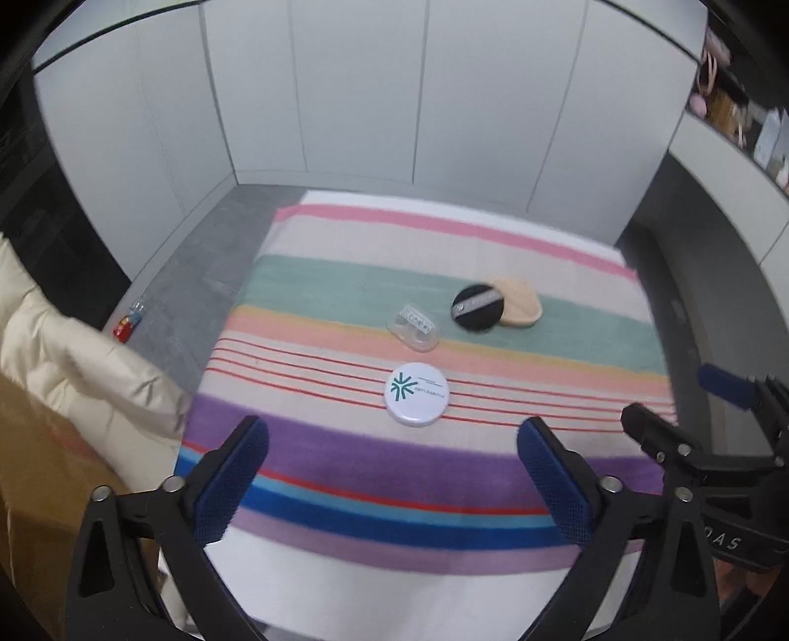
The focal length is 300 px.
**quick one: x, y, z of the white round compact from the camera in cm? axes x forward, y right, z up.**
[25.3, 2.1, -5.0]

